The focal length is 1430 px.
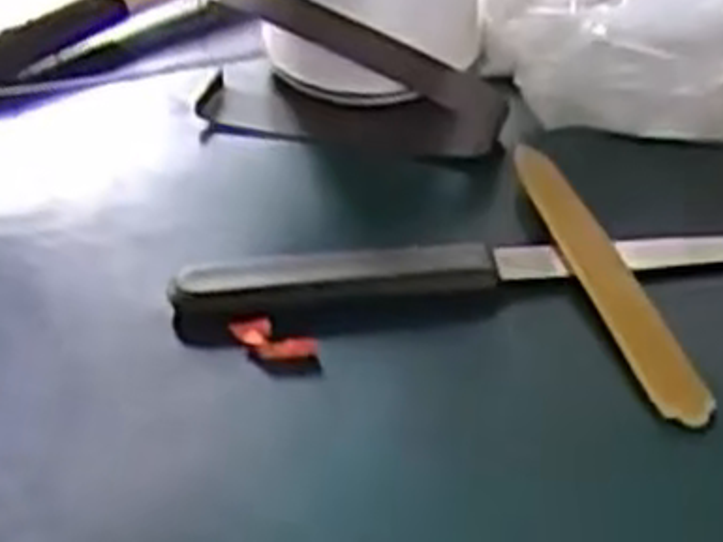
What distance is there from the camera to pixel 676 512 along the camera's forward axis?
17.93 inches

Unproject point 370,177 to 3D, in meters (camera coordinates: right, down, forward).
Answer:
(0.004, -0.042, 0.636)

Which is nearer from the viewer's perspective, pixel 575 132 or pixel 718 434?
pixel 718 434

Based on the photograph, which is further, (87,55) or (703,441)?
(87,55)

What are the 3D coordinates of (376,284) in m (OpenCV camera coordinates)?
(0.006, 0.005, 0.547)

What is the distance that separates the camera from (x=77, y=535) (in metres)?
0.449

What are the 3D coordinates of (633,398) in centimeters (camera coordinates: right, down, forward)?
(9.3, 4.3, 49.3)

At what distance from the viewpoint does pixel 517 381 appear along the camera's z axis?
498 mm

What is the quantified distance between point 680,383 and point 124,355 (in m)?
0.199

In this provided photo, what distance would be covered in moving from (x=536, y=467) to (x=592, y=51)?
20.4 centimetres

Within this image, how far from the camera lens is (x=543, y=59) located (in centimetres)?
60.6

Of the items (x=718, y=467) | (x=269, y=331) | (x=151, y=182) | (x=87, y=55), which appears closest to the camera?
(x=718, y=467)

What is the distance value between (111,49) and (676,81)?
0.991 ft

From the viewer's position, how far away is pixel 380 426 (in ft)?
1.576

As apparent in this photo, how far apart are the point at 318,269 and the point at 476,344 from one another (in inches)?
2.79

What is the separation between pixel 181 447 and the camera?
0.483 metres

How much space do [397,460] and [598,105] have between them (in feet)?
0.722

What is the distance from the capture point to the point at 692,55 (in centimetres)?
58.1

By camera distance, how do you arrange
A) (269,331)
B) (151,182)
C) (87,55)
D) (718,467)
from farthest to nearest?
(87,55) → (151,182) → (269,331) → (718,467)

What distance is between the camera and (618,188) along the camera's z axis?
647 mm

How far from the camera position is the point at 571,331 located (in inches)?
20.63

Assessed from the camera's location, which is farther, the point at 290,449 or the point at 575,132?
the point at 575,132

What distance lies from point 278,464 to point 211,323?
0.265 feet
